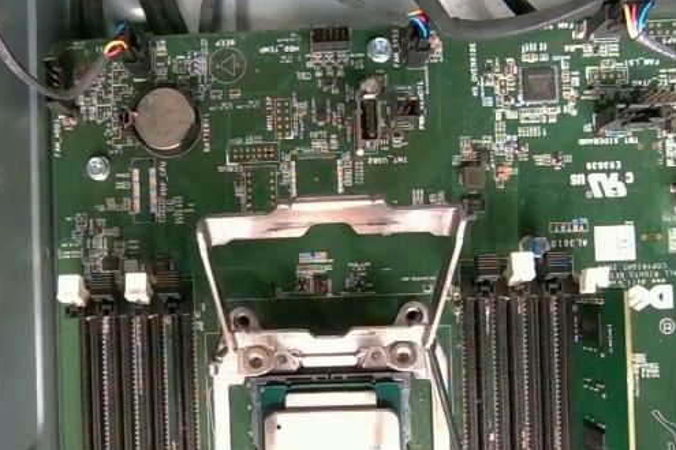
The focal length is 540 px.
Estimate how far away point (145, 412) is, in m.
0.175
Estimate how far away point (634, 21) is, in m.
0.157
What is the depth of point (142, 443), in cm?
17.7
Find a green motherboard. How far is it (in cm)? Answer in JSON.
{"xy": [579, 150], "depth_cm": 17.5}
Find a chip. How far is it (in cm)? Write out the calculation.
Position in the image: (537, 79)
Edge pixels: (522, 84), (556, 84)
Size in the image = 556 - 522 = 34 px
Physical size ≈ 1.1 cm
Distance from the camera = focal length * physical size / size in the image = 540 * 1.1 / 34 = 17.5 cm
